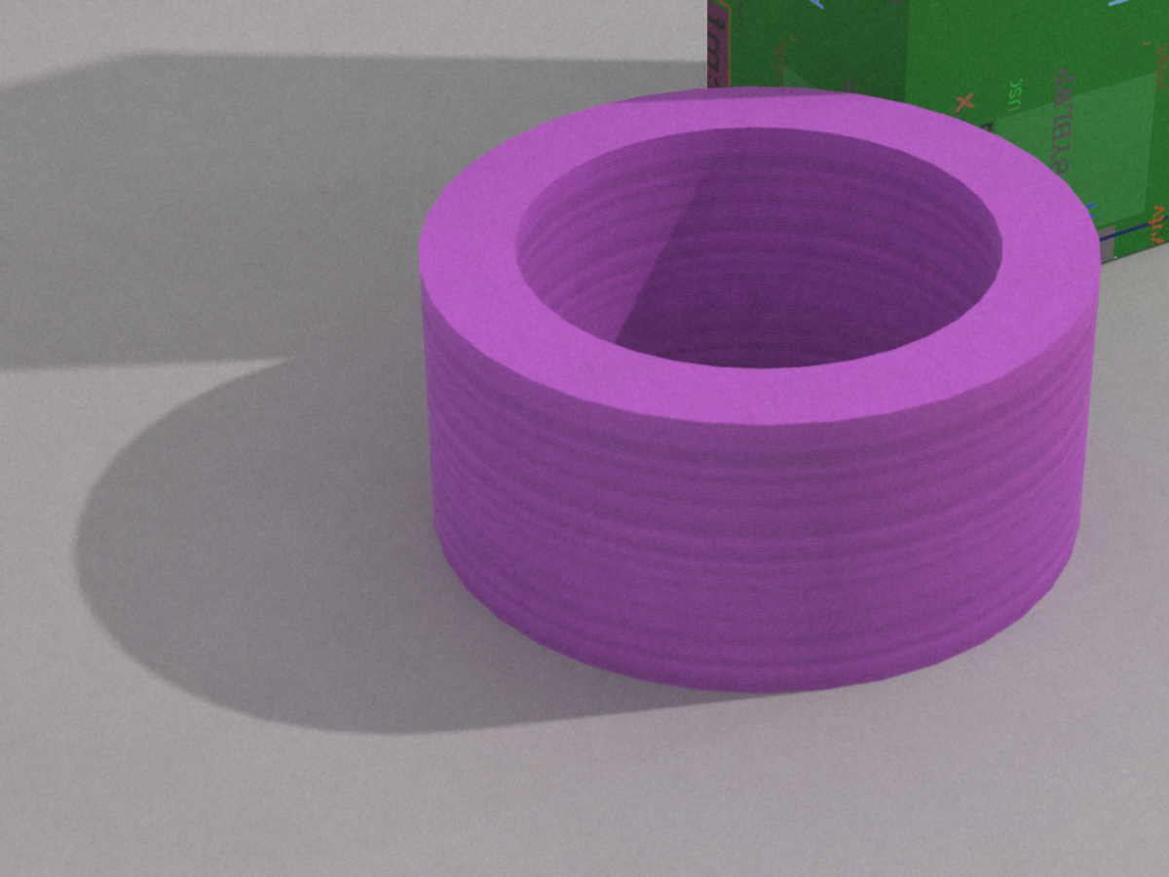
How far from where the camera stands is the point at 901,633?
0.460 metres

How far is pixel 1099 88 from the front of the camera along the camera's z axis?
0.544m

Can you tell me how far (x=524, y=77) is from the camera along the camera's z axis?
0.635 m

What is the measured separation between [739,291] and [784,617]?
3.57 inches

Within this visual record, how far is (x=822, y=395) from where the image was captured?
441mm

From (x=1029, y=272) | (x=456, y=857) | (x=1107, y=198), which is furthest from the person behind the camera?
(x=1107, y=198)

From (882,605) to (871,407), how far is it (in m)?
0.034

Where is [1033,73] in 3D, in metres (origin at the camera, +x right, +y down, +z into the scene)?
(0.078, -0.063, 0.534)

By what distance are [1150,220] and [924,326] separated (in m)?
0.072

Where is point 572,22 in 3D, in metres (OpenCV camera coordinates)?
(-0.003, -0.089, 0.656)

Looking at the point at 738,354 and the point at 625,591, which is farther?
the point at 738,354

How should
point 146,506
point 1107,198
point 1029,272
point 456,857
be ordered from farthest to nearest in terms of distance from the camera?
point 1107,198, point 146,506, point 1029,272, point 456,857

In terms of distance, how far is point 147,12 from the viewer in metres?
0.665

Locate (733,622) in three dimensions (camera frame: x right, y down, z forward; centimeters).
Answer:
(2.2, 2.7, 45.5)

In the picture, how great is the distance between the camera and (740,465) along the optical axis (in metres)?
0.439

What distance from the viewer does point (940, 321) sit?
0.512 m

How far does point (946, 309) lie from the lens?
50.9cm

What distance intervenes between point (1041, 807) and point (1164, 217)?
0.543 ft

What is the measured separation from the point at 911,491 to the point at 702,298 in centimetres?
9.2

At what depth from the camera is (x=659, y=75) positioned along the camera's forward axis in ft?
2.082

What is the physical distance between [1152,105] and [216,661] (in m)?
0.201

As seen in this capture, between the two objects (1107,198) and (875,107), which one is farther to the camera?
(1107,198)
